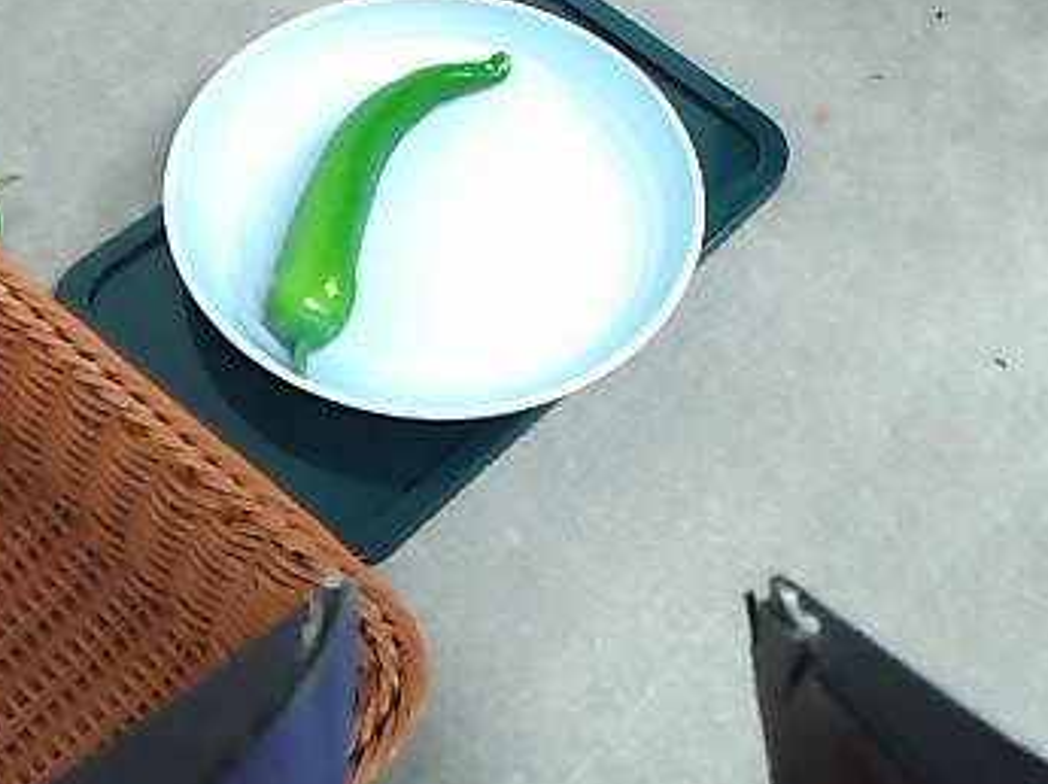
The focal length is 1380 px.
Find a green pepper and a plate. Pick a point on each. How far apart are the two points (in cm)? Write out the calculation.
Green pepper: at (311, 293), depth ≈ 48.2 cm
Plate: at (542, 208), depth ≈ 54.3 cm
Gap in the image plane ≈ 8.8 cm
Depth gap = 54.3 − 48.2 = 6.1 cm
Straight-line distance = √(gap in the image plane² + depth gap²) = √(8.8² + 6.1²) = 10.7 cm
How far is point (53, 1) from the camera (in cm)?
58.5
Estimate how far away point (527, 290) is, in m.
0.521
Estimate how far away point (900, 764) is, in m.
0.093
